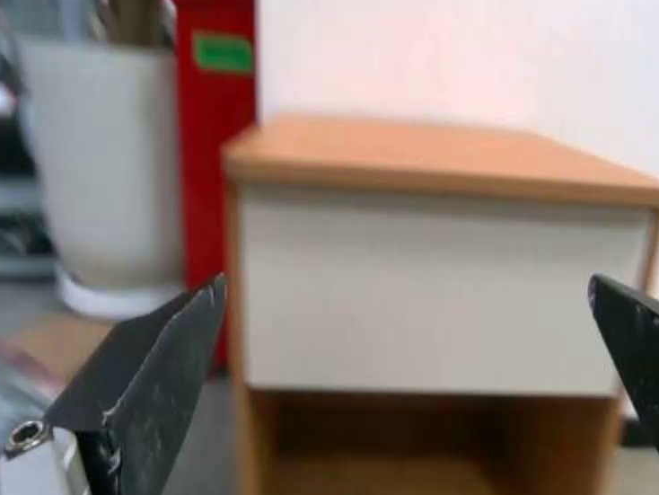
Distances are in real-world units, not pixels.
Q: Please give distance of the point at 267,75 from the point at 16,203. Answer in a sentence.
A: Between the point at 267,75 and the point at 16,203, the distance is 0.956 m.
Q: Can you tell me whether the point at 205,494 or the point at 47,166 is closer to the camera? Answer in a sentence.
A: Comparing the point at 205,494 and the point at 47,166, the smaller distance from the camera belongs to the point at 205,494.
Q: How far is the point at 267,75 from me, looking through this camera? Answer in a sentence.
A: From the lens, the point at 267,75 is about 0.668 m away.
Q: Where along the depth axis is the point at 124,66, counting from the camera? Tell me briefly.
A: The point at 124,66 sits 0.912 m from the camera.
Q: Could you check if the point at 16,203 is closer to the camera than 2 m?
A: Yes.
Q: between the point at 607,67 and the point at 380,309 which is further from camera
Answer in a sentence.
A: Of the point at 607,67 and the point at 380,309, the camera is farther from the point at 607,67.
